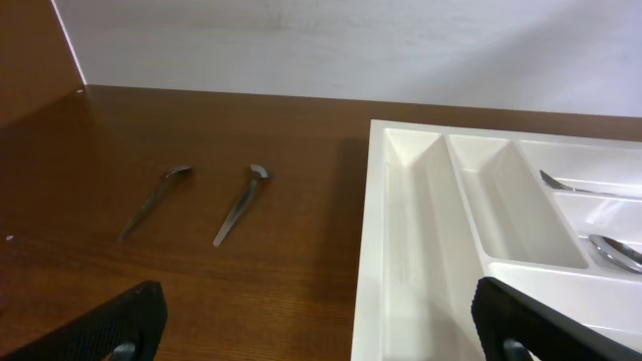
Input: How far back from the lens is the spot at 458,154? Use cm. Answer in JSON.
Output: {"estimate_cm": 41.3}
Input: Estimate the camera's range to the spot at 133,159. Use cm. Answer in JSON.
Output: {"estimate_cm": 43.7}
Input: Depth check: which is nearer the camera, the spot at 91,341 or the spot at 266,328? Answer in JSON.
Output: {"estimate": "spot at 91,341"}
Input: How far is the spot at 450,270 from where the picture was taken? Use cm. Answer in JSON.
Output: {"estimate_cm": 29.1}
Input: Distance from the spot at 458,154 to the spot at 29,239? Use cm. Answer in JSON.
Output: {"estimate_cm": 48.3}
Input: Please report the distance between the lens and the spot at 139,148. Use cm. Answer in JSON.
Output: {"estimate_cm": 46.1}
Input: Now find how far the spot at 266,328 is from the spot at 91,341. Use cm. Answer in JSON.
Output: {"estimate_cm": 20.2}
